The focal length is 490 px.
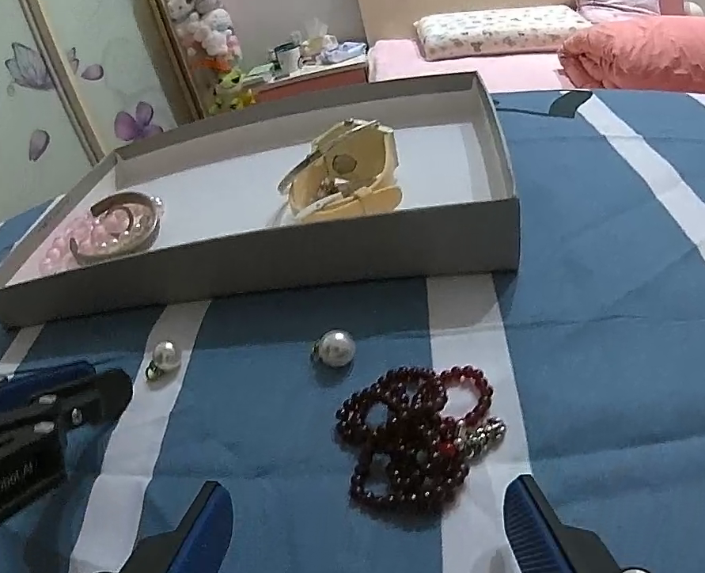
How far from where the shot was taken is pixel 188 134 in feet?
1.307

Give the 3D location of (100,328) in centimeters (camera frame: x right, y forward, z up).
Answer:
(-13.8, 24.2, -1.9)

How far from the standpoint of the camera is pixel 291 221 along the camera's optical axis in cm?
27.2

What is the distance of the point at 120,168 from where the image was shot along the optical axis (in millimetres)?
414

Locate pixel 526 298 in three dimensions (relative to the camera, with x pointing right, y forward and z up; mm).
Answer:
(69, 186, -4)

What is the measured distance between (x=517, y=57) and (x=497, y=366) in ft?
5.486

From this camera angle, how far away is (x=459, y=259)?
0.653 ft

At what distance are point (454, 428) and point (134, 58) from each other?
2115 millimetres

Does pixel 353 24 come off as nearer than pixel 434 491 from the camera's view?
No

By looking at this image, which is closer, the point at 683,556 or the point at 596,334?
the point at 683,556

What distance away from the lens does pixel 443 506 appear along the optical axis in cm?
12.7

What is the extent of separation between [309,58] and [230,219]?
6.139 ft

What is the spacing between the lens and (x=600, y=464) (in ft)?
0.407

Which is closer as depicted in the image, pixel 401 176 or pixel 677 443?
pixel 677 443

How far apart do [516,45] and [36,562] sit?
1.843 meters

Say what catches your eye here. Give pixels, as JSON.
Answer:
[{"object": "red bead bracelet", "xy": [416, 433]}]

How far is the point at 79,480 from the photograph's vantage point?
0.536 ft

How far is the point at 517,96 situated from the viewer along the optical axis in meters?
0.375
